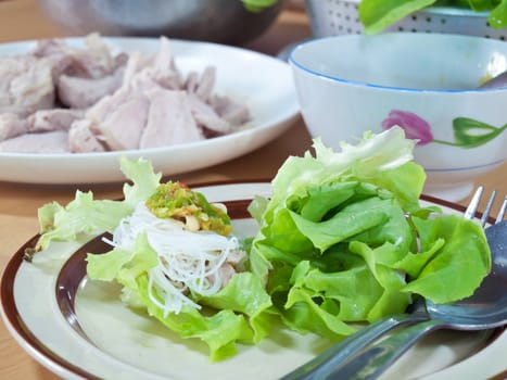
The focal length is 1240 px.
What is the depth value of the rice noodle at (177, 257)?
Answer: 0.525 m
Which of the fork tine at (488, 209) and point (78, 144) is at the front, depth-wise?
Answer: The fork tine at (488, 209)
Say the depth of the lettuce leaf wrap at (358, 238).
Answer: 0.518 m
